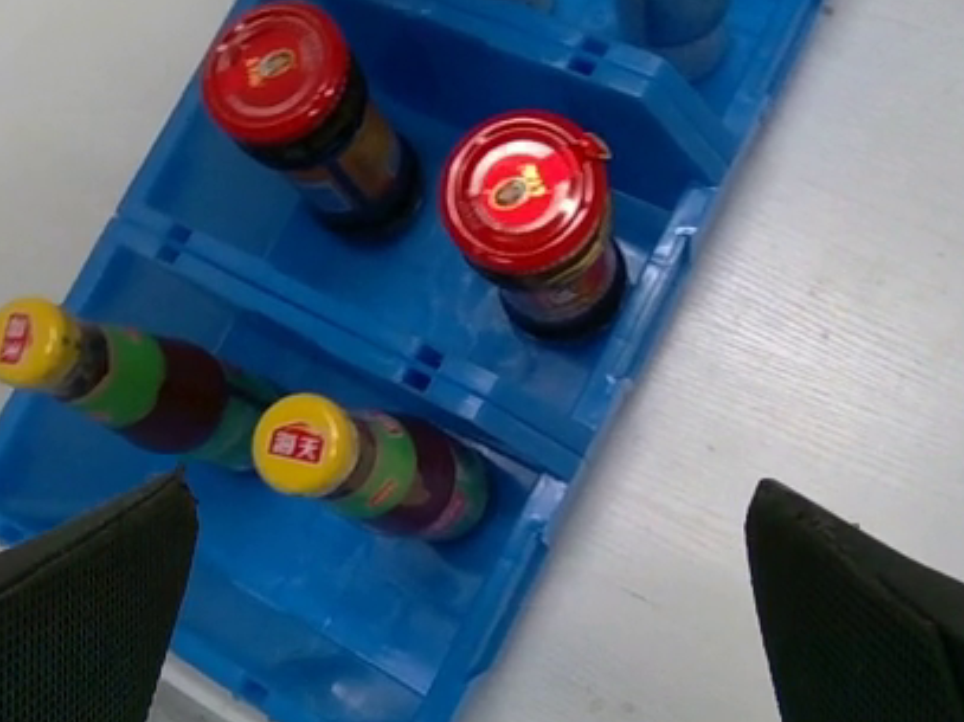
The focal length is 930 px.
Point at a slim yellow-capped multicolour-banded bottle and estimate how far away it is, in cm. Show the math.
Position in the image: (389, 472)
Opposite edges: (354, 519), (389, 416)
Apparent size = sqrt((389 - 354)^2 + (519 - 416)^2) = 109 px
True size: about 4.0 cm
Depth = focal length * true size / apparent size = 930 * 4.0 / 109 = 34.1 cm
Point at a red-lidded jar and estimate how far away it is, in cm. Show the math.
Position in the image: (524, 207)
Opposite edges: (452, 238), (611, 215)
Apparent size = sqrt((611 - 452)^2 + (238 - 215)^2) = 161 px
True size: about 6.3 cm
Depth = focal length * true size / apparent size = 930 * 6.3 / 161 = 36.4 cm
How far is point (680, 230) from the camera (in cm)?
43.0
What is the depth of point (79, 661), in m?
0.110
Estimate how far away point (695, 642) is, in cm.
44.5
